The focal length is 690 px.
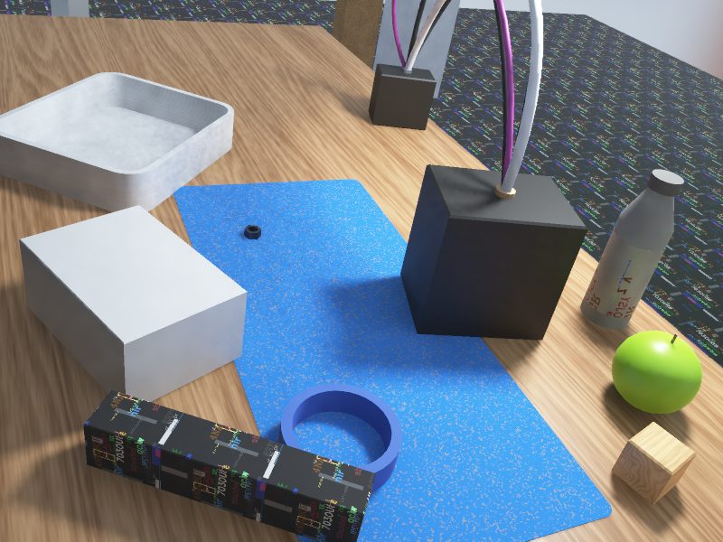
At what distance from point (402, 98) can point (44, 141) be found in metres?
0.506

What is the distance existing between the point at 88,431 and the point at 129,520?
6.5cm

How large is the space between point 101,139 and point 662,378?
0.706 m

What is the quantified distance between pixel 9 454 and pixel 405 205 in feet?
1.769

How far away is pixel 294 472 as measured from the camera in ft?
1.496

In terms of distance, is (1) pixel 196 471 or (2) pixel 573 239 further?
(2) pixel 573 239

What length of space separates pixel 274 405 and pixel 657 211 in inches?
15.79

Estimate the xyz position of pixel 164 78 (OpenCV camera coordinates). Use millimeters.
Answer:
(-311, -305, 1088)

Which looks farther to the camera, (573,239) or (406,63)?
(406,63)

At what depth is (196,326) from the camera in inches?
21.03

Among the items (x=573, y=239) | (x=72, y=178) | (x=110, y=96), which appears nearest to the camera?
(x=573, y=239)

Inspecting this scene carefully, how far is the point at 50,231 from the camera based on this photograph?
580 millimetres

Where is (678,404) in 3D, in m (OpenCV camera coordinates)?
(0.273, 0.115, 0.594)

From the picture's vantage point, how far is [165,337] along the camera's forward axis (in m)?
0.514

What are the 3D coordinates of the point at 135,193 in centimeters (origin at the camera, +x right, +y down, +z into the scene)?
(-24.4, -8.3, 74.1)

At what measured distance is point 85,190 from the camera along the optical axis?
0.749m

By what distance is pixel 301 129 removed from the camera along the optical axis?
101.3 centimetres

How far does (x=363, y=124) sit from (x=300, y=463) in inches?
27.74

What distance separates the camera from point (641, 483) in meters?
0.541

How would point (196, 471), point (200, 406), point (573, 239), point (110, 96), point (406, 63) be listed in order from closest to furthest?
point (196, 471), point (200, 406), point (573, 239), point (110, 96), point (406, 63)

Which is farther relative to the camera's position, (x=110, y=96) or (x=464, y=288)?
(x=110, y=96)

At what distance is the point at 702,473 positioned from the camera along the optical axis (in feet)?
1.891

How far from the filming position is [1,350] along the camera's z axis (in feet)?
1.838
